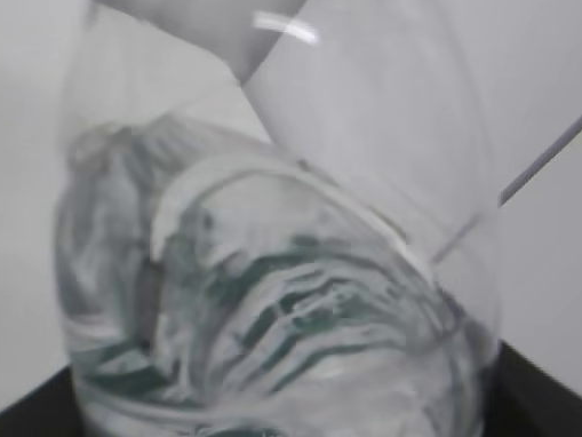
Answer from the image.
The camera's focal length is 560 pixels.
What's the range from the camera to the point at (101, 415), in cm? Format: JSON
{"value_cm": 7.8}
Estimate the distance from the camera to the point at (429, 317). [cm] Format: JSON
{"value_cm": 10.6}
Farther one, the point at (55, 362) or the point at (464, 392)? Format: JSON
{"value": "point at (55, 362)"}
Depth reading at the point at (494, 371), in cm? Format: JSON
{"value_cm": 8.6}
